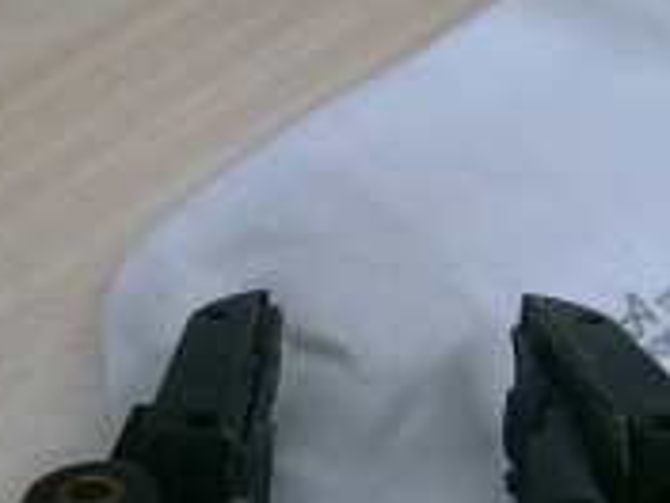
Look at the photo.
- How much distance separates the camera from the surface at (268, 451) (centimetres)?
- ~8.6 cm.
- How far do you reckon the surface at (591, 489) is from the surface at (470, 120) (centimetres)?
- ~8.3 cm.
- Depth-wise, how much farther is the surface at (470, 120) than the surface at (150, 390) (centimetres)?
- ~3.6 cm.
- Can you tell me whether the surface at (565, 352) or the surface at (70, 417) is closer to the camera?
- The surface at (565, 352).
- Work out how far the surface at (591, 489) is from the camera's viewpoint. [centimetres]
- ~7.2 cm.
